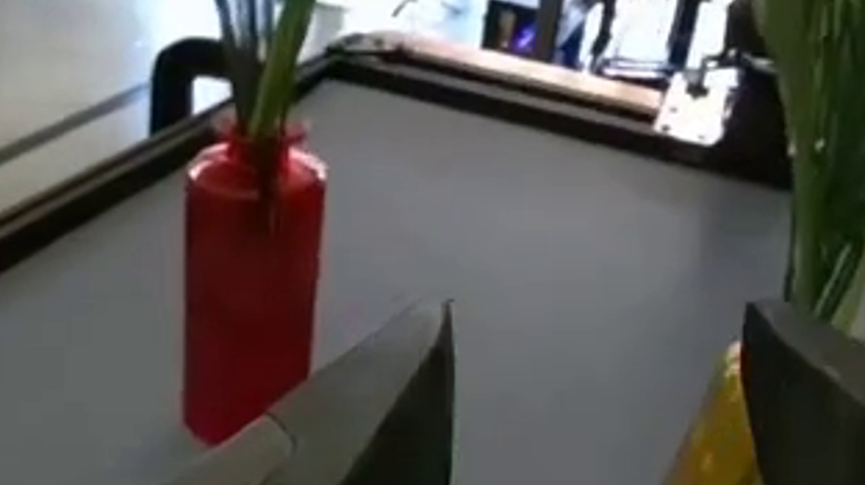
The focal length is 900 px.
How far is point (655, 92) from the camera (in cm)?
85.0
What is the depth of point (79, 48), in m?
3.10
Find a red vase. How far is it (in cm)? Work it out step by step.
Location: (250, 236)
Edges: (188, 287), (315, 289)
Span in pixels = √((315 − 188)² + (289 − 287)²) = 127 px
Physical span ≈ 4.8 cm
Depth = focal length × physical span / span in pixels = 900 × 4.8 / 127 = 34.0 cm
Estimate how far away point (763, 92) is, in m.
0.71
